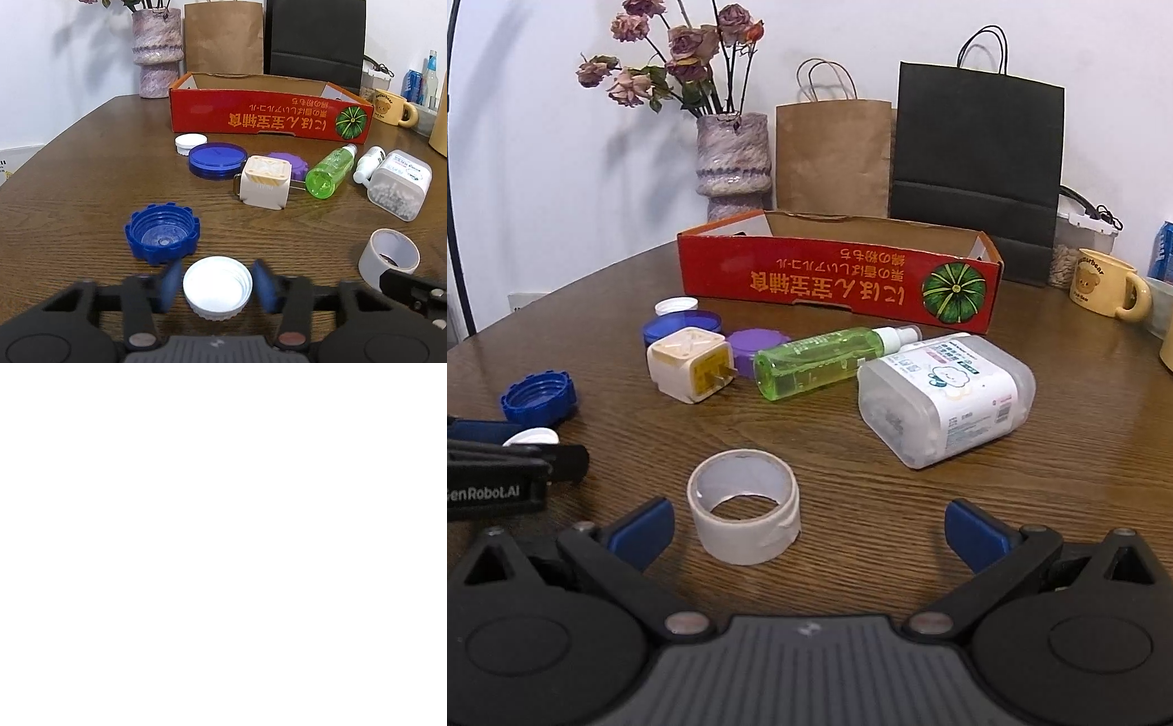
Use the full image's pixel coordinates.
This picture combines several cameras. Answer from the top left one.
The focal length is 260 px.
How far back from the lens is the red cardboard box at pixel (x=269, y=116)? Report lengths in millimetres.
376
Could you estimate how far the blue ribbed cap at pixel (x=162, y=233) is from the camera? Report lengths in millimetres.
180
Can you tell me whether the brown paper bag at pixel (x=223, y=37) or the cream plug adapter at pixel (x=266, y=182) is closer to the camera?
cream plug adapter
